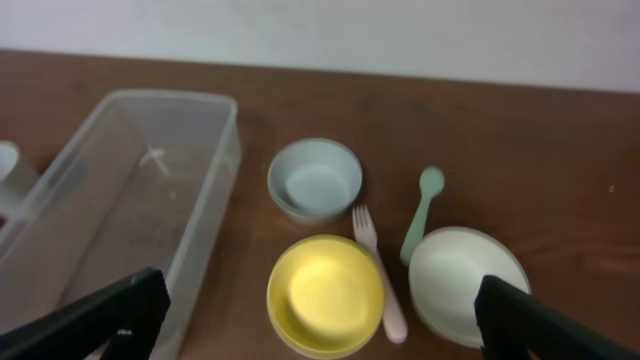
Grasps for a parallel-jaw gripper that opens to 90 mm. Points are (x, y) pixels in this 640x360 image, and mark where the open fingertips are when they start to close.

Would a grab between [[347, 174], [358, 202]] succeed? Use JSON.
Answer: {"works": false, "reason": "finger_hits_object"}

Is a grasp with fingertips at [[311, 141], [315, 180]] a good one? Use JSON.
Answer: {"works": true}

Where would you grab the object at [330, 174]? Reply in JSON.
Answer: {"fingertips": [[328, 181], [364, 169]]}

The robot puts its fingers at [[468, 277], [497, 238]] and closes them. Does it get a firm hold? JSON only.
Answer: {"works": true}

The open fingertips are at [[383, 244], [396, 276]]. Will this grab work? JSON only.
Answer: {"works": false, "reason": "finger_hits_object"}

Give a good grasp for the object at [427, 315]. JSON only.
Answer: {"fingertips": [[424, 232], [443, 263]]}

